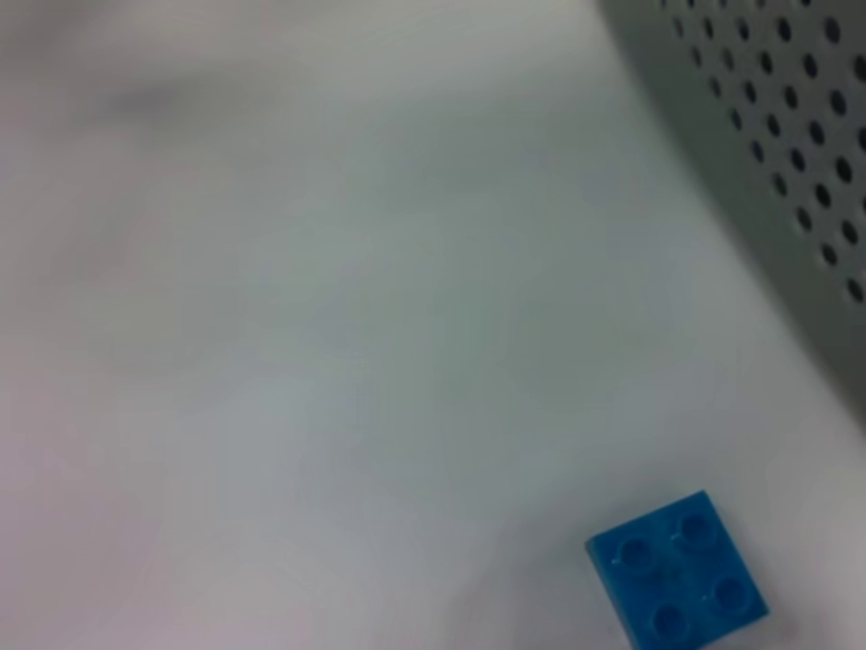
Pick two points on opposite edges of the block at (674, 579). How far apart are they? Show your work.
Real size: about 3.2 cm
Opposite edges: (615, 607), (736, 550)
Size in pixels = sqrt((736 - 615)^2 + (607 - 550)^2) = 134 px
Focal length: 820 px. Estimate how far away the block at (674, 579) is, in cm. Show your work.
Distance = focal length * real size / size in pixels = 820 * 3.2 / 134 = 19.6 cm
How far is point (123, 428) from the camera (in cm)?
22.0
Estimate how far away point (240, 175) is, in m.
0.249
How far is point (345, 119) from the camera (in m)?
0.256
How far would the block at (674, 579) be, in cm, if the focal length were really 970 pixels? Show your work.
Distance = focal length * real size / size in pixels = 970 * 3.2 / 134 = 23.2 cm
